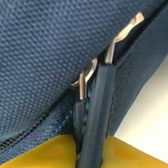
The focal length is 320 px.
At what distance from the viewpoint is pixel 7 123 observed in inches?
3.21

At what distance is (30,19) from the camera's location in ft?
0.227

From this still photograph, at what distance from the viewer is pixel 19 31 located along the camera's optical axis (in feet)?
0.230

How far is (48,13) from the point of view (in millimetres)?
68

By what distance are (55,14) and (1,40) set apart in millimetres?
14

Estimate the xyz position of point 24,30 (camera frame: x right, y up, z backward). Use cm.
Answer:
(-1.3, 1.2, -7.0)

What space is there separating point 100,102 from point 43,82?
0.014 meters

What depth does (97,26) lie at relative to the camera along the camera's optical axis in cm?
6.9

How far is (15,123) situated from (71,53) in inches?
0.97

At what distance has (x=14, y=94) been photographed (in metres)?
0.077

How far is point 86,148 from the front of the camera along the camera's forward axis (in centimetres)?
7.3

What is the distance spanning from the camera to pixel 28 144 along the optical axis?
9.9 cm

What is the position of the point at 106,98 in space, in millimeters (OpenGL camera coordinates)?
(5, -3, -73)

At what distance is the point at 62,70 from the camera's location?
74mm

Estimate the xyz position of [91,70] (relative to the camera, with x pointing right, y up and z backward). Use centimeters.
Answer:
(0.2, 0.3, -7.6)
